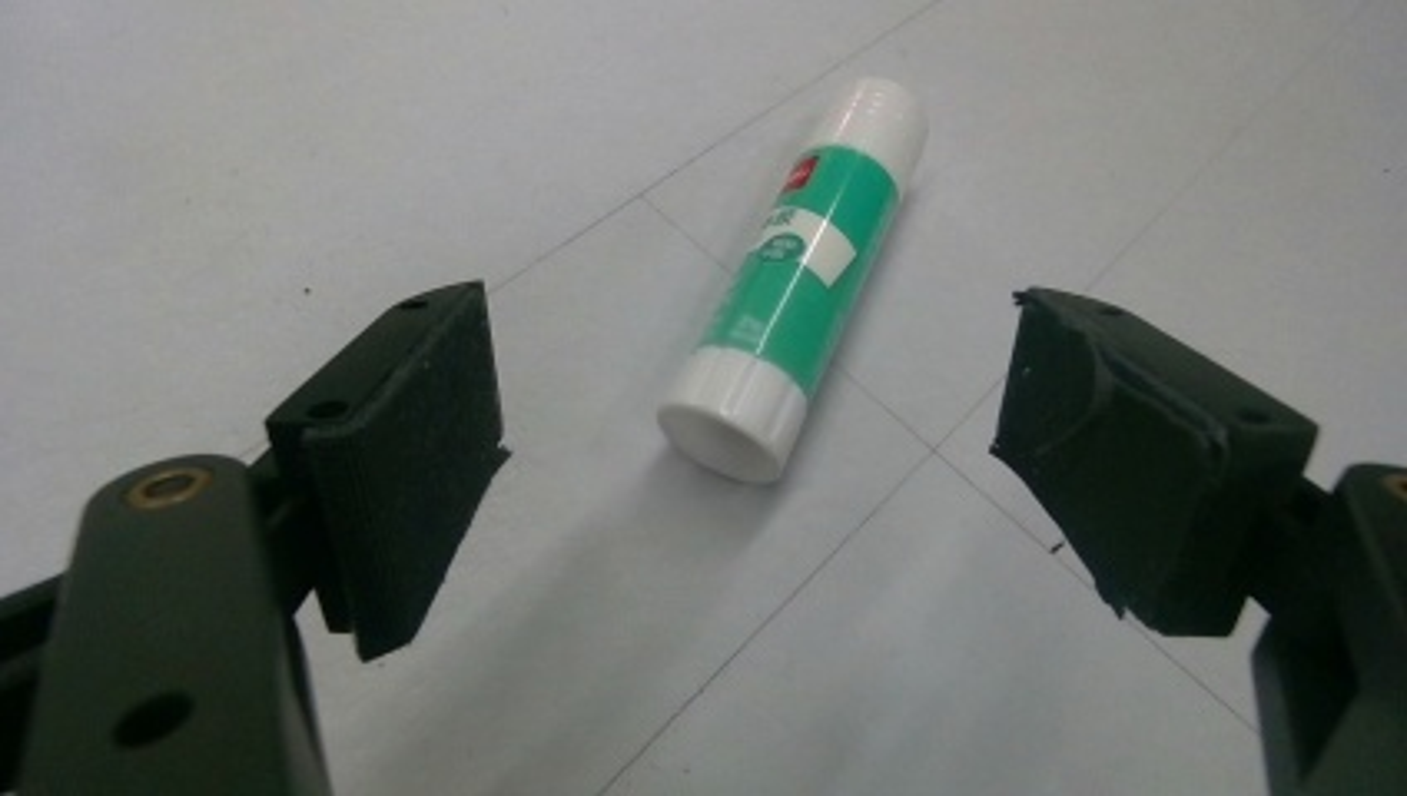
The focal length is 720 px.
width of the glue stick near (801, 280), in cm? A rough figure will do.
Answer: Roughly 2cm.
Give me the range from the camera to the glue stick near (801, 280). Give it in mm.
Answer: I'd estimate 137mm.
